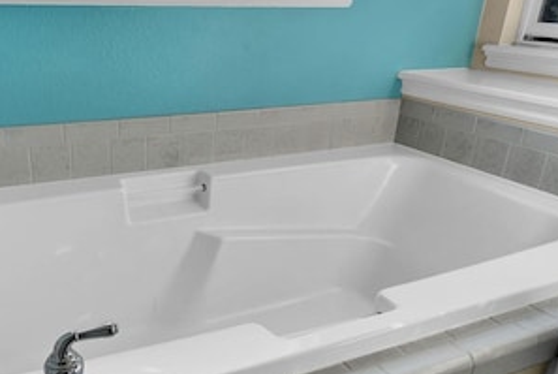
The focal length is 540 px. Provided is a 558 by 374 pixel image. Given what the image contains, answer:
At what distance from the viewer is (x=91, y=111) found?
1.40m

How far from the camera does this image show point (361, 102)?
6.35ft

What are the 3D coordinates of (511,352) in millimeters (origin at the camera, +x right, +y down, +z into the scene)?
(392, 290, 1002)

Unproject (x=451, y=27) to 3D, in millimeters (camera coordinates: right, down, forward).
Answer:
(574, -546, 2039)

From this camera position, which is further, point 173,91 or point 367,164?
point 367,164

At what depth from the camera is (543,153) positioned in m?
1.69

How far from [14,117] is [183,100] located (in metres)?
0.47

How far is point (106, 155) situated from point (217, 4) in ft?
1.68

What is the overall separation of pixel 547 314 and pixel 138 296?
0.96 meters

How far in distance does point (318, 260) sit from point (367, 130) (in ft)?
1.68

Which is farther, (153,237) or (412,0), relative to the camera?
(412,0)

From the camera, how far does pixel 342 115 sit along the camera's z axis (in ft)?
6.23

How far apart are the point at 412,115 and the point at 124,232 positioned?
1108mm

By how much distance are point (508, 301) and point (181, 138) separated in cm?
93

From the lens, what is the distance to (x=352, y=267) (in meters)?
1.83

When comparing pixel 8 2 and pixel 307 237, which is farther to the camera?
pixel 307 237

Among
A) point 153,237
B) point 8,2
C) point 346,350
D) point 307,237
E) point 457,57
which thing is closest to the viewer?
point 346,350

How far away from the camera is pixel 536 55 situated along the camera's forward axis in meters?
1.94

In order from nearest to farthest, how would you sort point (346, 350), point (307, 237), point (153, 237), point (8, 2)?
point (346, 350) < point (8, 2) < point (153, 237) < point (307, 237)

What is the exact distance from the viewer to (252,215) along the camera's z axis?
164 cm

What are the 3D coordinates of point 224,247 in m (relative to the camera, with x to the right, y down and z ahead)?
(-0.17, 0.18, 1.55)

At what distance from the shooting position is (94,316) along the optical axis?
1.40m

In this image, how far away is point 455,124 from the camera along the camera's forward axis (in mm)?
1881
